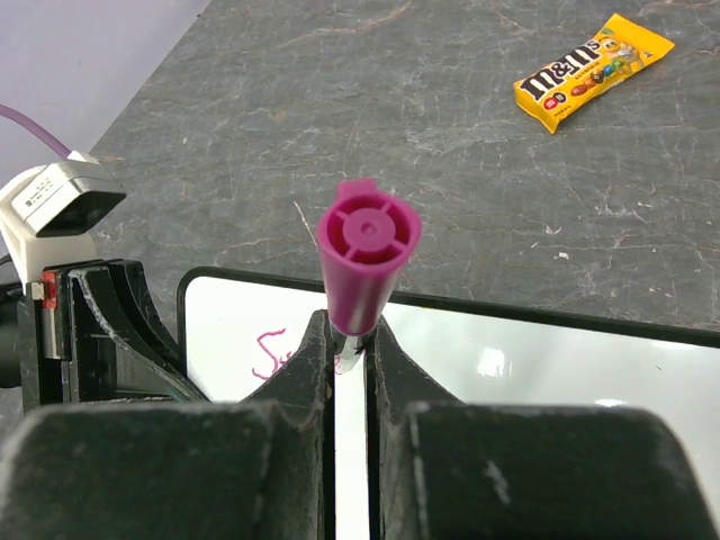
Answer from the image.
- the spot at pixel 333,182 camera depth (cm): 45
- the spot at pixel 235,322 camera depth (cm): 25
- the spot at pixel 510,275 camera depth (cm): 35
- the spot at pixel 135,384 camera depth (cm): 26
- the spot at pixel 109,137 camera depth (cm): 59
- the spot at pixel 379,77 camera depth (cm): 50
